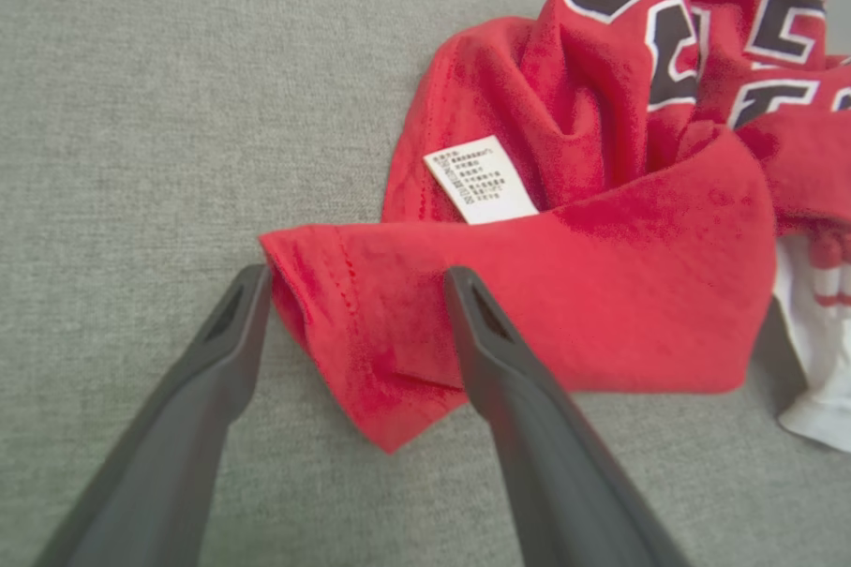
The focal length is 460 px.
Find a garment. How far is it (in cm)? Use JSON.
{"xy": [701, 140], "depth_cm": 13.4}
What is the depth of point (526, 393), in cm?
7.1
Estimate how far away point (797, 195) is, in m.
0.12
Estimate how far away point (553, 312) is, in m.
0.12
